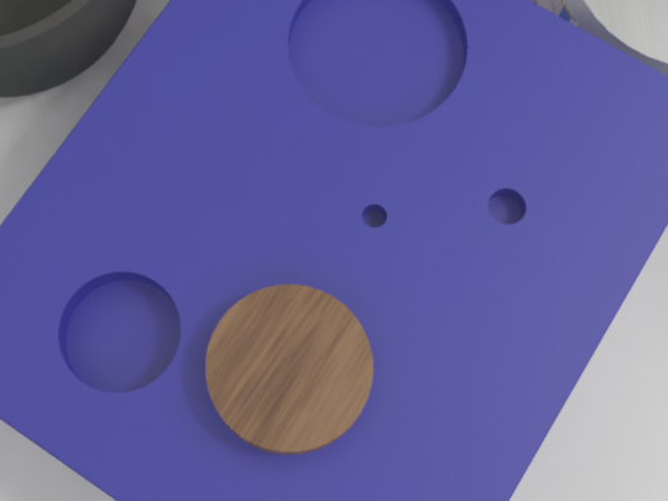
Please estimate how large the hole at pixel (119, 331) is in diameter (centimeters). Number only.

3.3

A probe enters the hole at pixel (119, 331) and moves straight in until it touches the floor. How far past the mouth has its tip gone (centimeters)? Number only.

1.0

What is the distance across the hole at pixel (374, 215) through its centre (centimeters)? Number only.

0.7

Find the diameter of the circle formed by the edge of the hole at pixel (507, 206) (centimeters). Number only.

1.1

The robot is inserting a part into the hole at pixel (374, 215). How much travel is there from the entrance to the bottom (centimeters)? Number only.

0.6

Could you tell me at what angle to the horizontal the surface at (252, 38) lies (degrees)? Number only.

0

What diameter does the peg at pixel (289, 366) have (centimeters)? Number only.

4.4

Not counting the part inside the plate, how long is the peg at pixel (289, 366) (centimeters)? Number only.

0.9

